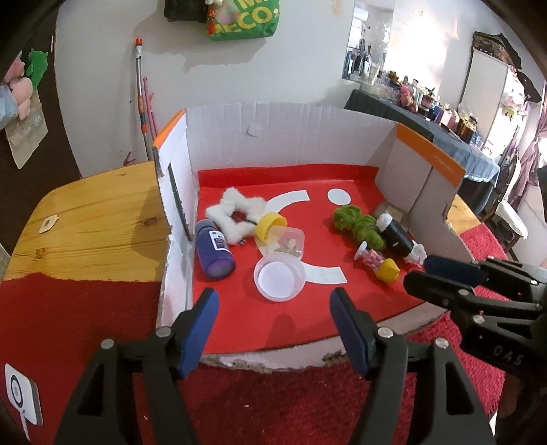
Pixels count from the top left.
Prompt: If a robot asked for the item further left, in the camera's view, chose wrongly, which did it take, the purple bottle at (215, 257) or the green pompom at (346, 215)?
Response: The green pompom

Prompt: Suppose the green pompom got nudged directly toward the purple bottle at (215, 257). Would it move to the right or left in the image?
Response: Left

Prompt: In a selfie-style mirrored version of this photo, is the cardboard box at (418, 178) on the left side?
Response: Yes

